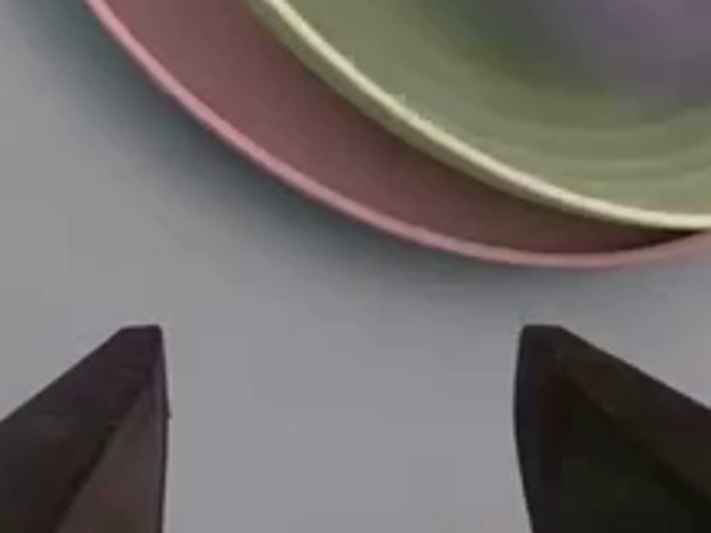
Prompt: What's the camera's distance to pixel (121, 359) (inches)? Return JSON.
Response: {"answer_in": 3.7}

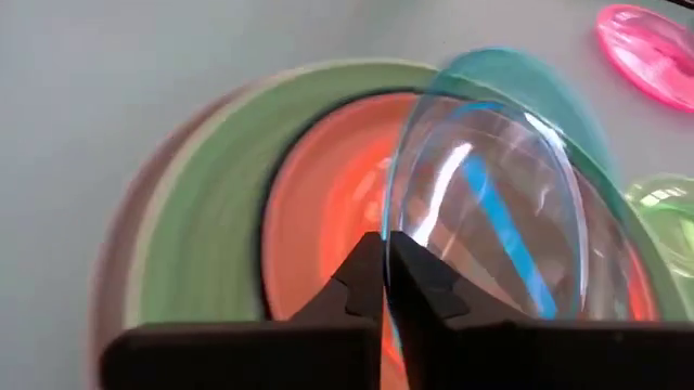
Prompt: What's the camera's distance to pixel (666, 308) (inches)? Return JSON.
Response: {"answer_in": 6.6}

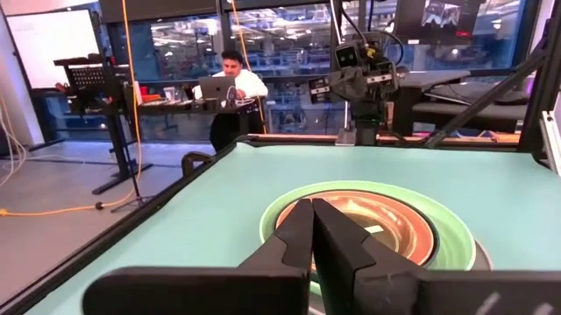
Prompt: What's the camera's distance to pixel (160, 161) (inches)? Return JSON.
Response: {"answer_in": 133.5}

